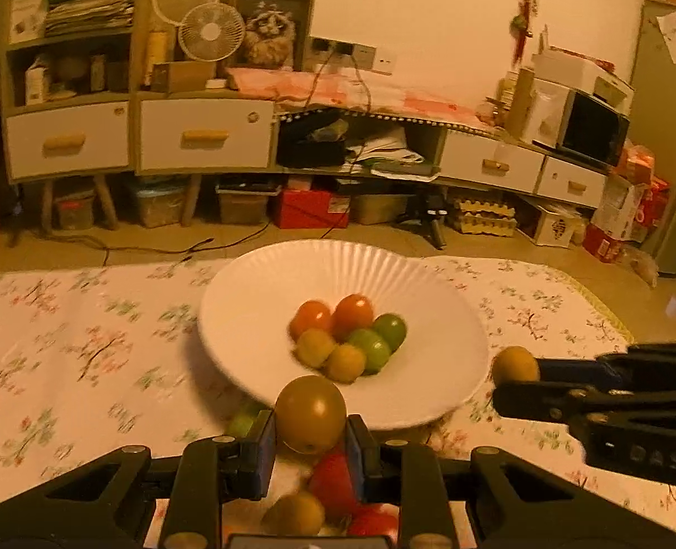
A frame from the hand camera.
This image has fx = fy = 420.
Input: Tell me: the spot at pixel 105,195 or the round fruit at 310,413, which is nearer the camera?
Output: the round fruit at 310,413
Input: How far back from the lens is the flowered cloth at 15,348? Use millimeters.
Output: 247 mm
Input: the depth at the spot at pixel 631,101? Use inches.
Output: 53.8 in
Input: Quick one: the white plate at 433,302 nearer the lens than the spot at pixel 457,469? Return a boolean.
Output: false
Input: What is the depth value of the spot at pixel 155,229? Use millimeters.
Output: 1138 mm
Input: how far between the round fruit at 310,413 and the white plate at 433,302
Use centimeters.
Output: 22.8 cm
